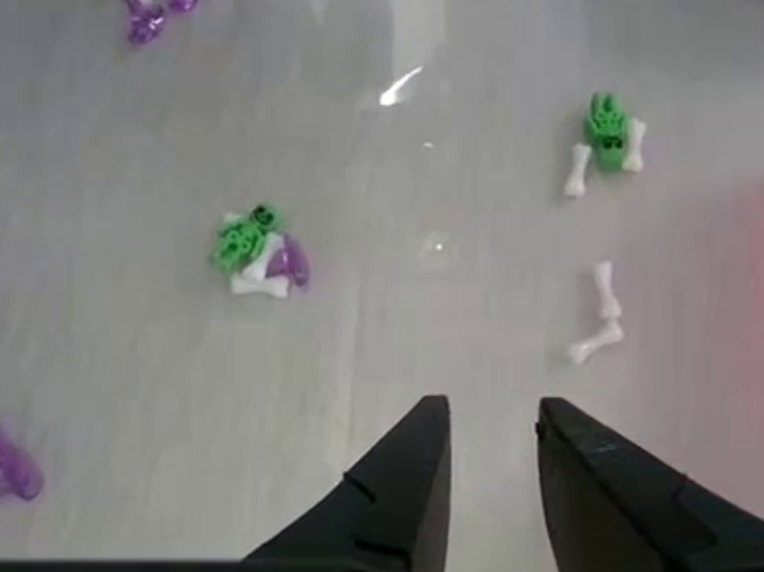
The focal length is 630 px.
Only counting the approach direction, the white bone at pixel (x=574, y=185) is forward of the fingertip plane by 180 mm.
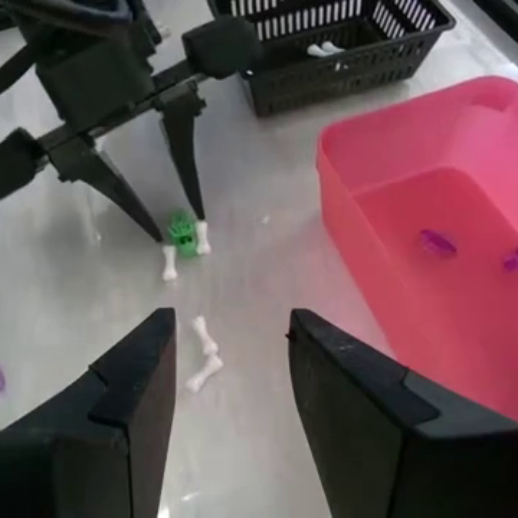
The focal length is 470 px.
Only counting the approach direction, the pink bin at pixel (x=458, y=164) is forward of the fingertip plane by 222 mm.
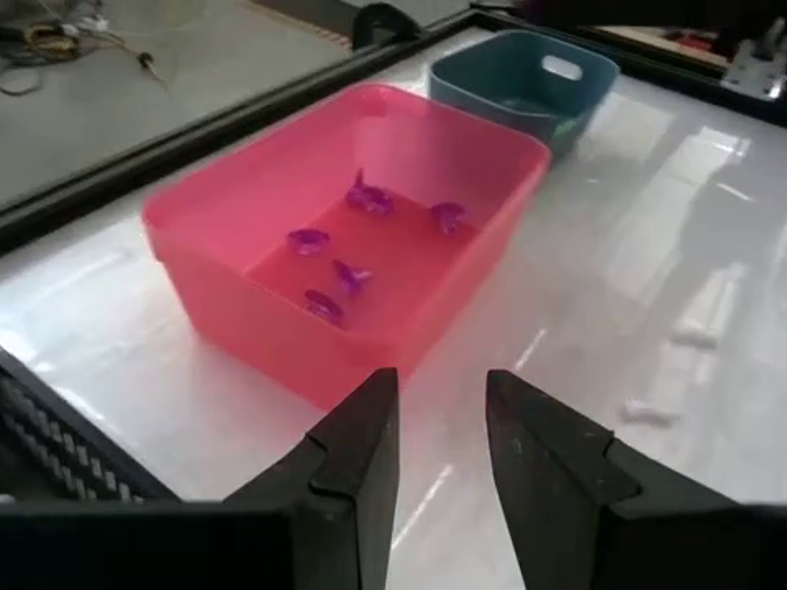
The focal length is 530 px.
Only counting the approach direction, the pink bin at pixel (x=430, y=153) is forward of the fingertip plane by 247 mm.
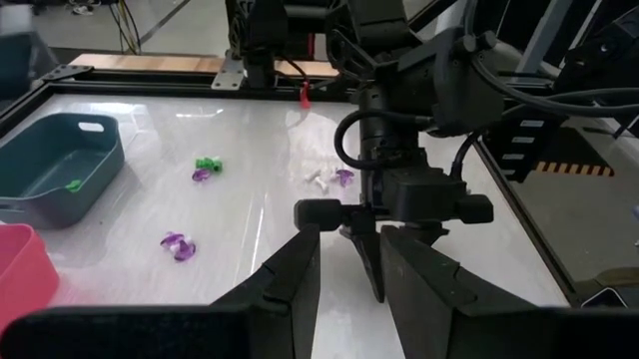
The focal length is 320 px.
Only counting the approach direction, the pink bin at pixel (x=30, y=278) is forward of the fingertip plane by 129 mm.
